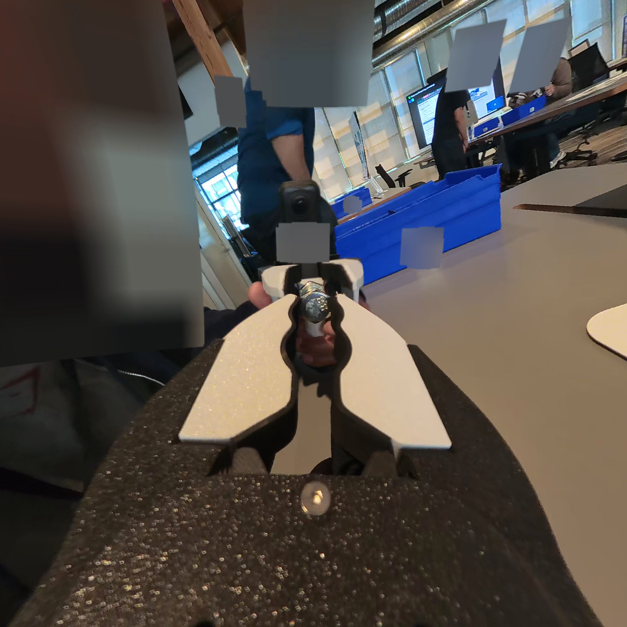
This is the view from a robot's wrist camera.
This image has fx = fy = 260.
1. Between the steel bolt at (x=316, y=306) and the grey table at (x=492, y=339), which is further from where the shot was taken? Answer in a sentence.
Of the grey table at (x=492, y=339) and the steel bolt at (x=316, y=306), the more distant from the viewpoint is the grey table.
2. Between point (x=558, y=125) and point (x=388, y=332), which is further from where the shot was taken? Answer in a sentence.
Of point (x=388, y=332) and point (x=558, y=125), the more distant from the viewpoint is point (x=558, y=125).
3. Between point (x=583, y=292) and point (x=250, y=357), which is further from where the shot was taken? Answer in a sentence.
Of point (x=250, y=357) and point (x=583, y=292), the more distant from the viewpoint is point (x=583, y=292).
